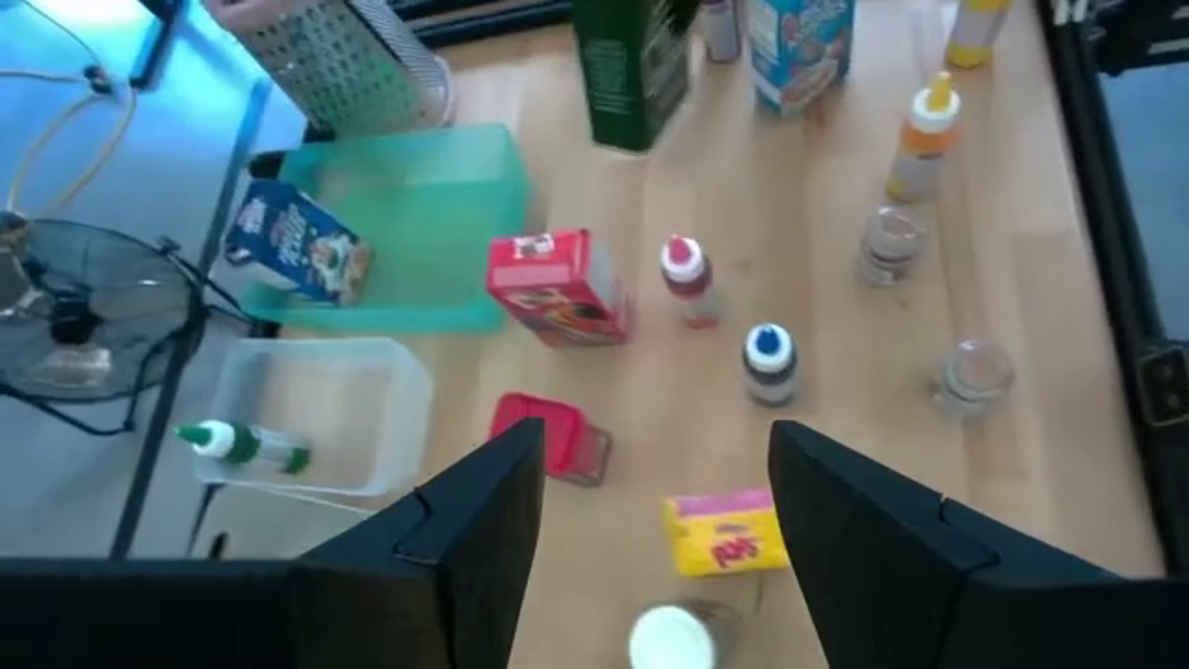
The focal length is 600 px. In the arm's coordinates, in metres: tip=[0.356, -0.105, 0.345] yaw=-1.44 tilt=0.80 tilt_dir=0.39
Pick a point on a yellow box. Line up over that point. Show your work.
Yellow box: at (723, 539)
Spot straight below the gripper: (734, 550)
Offset right in the image ≈ -0.005 m
Offset up in the image ≈ 0.005 m
Image right, in the arm's axes = (cos(yaw), sin(yaw)) = (cos(-1.44), sin(-1.44)) = (0.130, -0.991)
Image up, in the arm's axes = (-sin(yaw), cos(yaw)) = (0.991, 0.130)
Move = offset right × image right + offset up × image up = -0.005 × (0.130, -0.991) + 0.005 × (0.991, 0.130) = (0.004, 0.006) m
Target = tip + move = (0.356, -0.105) + (0.004, 0.006) = (0.360, -0.099) m
Length of the move = √(0.004² + 0.006²) = 0.007 m
Lined up before the move (within 0.02 m)? 0.007 < 0.02, so yes
